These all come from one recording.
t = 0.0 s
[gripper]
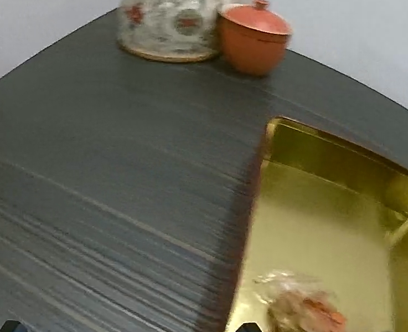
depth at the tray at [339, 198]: 28.1 cm.
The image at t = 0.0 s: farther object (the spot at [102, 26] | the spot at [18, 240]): The spot at [102, 26].
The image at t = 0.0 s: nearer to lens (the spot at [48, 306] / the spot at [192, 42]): The spot at [48, 306].
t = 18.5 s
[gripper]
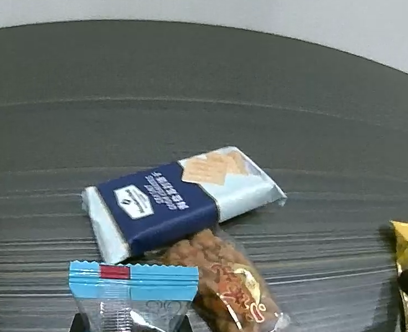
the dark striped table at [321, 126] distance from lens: 33.1 cm.
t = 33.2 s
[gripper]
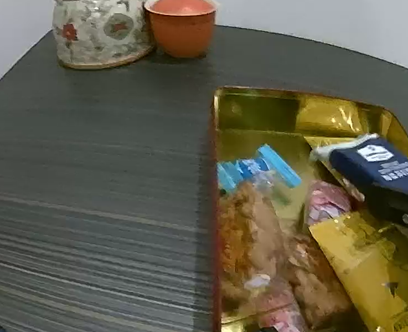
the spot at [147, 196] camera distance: 26.2 cm.
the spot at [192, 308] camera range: 20.0 cm.
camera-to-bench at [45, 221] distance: 24.0 cm.
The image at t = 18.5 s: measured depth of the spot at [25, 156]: 22.8 cm.
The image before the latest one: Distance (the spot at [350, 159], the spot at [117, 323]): 28.3 cm.
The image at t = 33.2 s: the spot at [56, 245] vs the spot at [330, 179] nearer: The spot at [56, 245].
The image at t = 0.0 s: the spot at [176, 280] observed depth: 20.5 cm.
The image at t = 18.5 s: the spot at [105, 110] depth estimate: 27.4 cm.
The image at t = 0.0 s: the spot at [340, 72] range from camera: 48.4 cm.
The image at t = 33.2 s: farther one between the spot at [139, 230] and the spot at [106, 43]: The spot at [106, 43].
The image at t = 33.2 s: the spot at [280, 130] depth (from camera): 31.8 cm.
